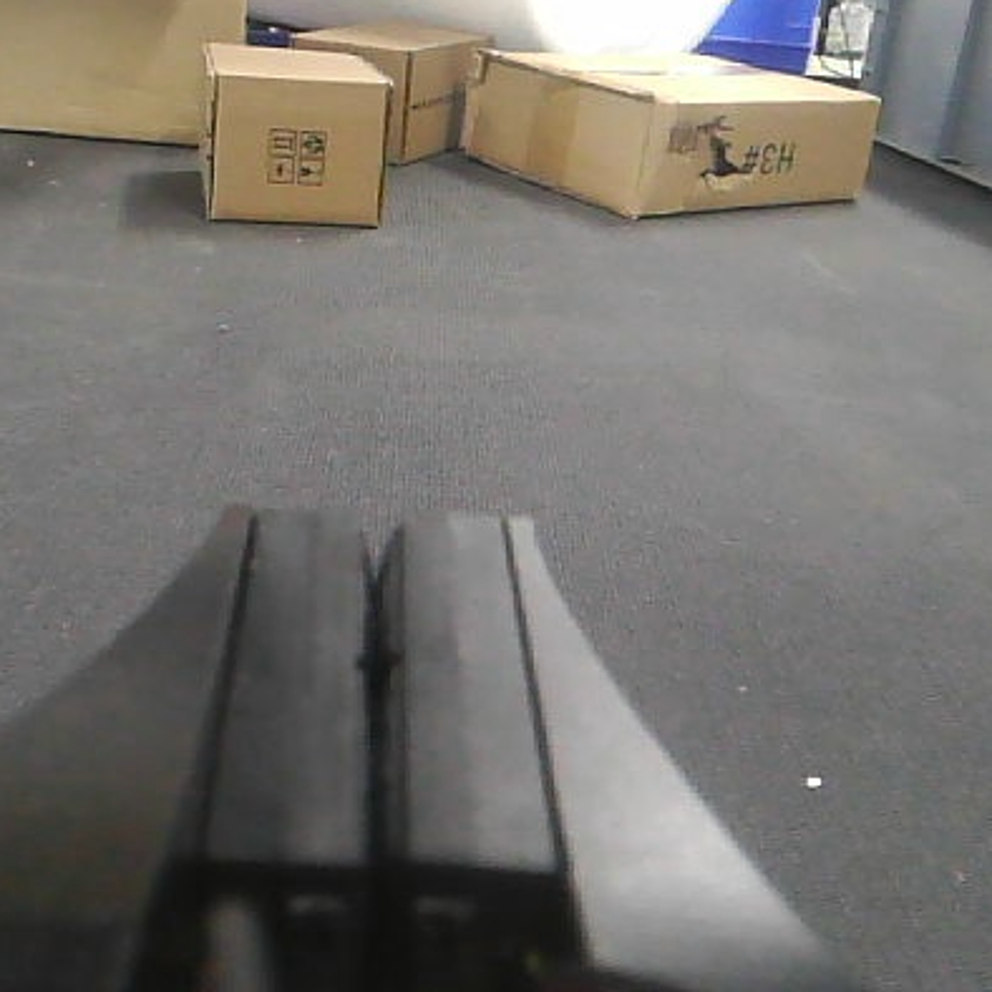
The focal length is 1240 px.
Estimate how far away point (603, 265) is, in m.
0.786
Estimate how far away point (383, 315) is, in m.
0.659
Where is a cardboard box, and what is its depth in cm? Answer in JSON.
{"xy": [625, 134], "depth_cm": 90.4}
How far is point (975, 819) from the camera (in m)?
0.322
